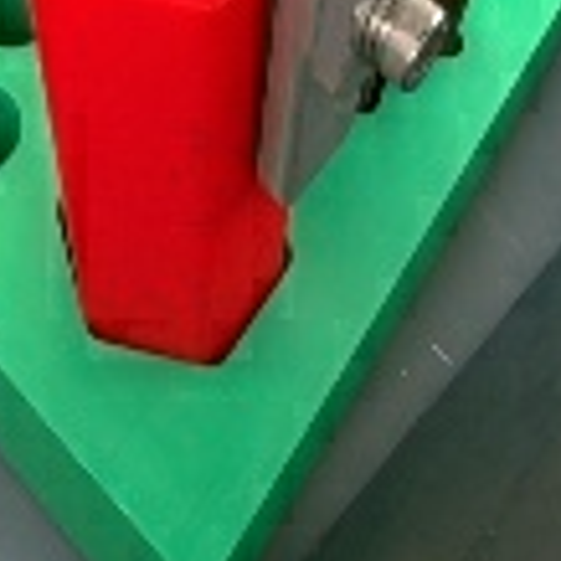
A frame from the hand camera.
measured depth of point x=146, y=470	16cm
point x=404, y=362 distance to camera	23cm
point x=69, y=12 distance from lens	11cm
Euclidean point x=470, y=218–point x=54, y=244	13cm
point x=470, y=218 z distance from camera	26cm
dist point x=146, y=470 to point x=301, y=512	6cm
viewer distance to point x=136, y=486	16cm
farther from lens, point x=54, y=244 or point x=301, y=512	point x=301, y=512
